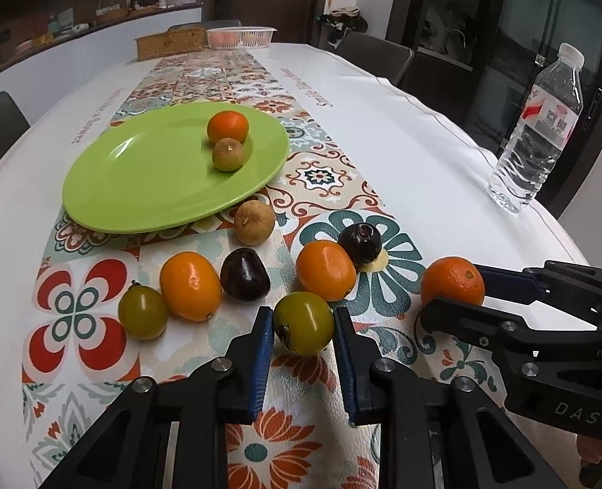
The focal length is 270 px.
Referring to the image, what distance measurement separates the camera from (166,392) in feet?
0.216

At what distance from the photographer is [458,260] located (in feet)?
0.435

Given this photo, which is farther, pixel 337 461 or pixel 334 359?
pixel 334 359

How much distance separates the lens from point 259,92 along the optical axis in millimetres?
380

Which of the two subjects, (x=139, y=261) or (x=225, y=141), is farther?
(x=225, y=141)

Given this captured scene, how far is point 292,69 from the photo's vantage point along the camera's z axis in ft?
1.724

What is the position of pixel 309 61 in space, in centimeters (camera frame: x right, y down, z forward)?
(2.2, -51.8, 62.9)

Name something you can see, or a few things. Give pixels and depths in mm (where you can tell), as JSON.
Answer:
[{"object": "small brown-green fruit", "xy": [228, 154], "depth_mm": 196}, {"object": "tan fruit", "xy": [254, 221], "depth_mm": 157}, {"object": "green plate", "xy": [141, 187], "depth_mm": 193}, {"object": "green fruit", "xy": [143, 313], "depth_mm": 110}, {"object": "basket", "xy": [241, 36], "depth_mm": 705}, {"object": "water bottle", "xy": [537, 134]}]

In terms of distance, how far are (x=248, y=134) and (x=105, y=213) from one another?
154mm

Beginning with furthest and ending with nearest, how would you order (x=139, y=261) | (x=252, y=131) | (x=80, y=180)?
(x=252, y=131)
(x=80, y=180)
(x=139, y=261)

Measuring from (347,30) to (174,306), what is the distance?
2219mm

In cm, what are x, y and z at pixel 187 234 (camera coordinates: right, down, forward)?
(-7.8, -0.7, 17.1)

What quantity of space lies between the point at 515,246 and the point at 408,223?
13.2 centimetres

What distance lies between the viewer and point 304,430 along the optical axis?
0.102m

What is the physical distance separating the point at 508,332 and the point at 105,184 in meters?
0.293

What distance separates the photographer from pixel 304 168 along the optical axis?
23.7cm

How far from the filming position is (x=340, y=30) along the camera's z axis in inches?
59.89

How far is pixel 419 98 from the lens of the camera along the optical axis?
6.069 ft
